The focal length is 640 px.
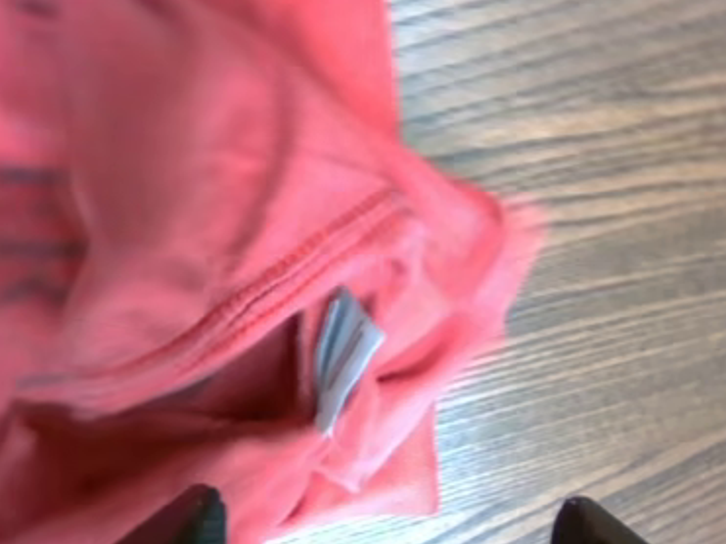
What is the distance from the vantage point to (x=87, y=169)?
145 millimetres

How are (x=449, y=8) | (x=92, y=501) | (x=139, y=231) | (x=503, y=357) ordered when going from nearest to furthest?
(x=139, y=231) → (x=92, y=501) → (x=449, y=8) → (x=503, y=357)

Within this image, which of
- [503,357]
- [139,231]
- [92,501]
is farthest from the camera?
[503,357]

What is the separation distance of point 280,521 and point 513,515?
0.12 meters

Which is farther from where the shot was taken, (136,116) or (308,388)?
(308,388)

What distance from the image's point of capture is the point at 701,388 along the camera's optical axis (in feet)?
0.91

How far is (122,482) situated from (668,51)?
9.05 inches

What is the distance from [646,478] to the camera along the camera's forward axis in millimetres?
288

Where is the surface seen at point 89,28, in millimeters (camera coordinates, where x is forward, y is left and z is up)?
(150, 63, 56)

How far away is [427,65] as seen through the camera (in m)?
0.21

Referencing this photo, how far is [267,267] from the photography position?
0.14 metres

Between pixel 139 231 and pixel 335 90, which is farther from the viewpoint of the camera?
pixel 335 90

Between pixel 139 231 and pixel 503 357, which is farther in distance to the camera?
pixel 503 357

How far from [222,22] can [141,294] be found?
6.6cm

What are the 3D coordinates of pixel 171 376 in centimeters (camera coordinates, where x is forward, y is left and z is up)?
(14.4, 4.3, -2.4)

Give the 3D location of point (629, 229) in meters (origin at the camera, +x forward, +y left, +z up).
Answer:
(0.245, -0.105, 0.016)

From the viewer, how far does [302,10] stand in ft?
0.57

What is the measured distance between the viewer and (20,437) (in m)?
0.17

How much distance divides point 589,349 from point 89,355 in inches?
7.68

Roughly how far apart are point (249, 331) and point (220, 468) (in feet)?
0.18

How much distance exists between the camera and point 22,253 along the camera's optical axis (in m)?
0.17

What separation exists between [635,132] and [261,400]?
165mm

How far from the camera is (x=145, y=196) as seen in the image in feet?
0.45
